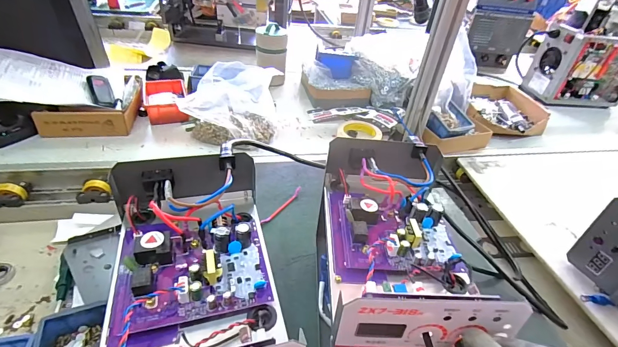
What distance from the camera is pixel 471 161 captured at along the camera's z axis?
0.794m

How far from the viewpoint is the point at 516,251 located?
25.08 inches

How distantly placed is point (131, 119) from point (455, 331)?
30.61 inches

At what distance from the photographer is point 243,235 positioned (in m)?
0.332

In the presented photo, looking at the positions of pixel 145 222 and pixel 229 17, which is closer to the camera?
pixel 145 222

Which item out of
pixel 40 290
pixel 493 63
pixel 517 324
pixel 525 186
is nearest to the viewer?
pixel 517 324

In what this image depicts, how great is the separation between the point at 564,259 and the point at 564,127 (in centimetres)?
70.6

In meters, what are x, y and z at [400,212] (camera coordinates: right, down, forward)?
(0.112, 0.048, 0.405)

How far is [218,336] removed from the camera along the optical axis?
0.890 feet

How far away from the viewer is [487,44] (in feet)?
4.321

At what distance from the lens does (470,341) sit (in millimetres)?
251

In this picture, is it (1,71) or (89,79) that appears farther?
(89,79)

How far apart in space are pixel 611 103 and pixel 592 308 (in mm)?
965

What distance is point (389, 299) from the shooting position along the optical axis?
0.257 metres

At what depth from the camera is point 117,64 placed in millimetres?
1199

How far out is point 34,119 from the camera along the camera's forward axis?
677 millimetres

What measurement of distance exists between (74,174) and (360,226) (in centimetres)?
59.8

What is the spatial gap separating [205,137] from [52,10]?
494mm

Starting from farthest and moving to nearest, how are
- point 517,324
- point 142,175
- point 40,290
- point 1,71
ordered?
point 1,71
point 40,290
point 142,175
point 517,324

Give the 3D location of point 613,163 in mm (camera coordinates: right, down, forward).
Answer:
(937, -30, 1020)

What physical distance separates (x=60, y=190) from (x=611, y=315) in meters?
0.979

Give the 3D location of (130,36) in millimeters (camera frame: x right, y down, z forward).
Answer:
(-781, -602, 1454)
